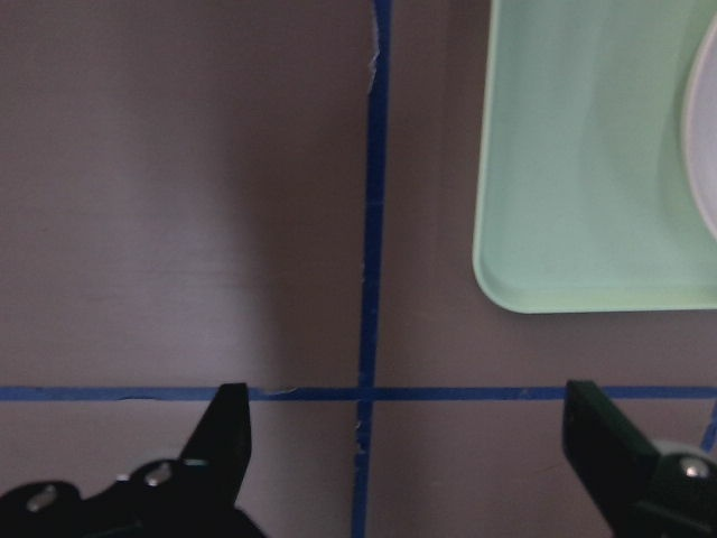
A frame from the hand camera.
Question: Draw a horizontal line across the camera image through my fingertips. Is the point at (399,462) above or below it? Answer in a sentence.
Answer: The point at (399,462) appears below the fingertips in the camera image.

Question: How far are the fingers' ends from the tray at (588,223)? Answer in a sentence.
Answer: The straight-line distance between the gripper tips and the tray is 195 mm.

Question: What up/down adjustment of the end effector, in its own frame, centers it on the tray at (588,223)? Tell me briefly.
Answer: Shift 33 mm up.

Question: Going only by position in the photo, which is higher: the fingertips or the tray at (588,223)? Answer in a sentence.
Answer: The tray at (588,223) is higher in the photo.

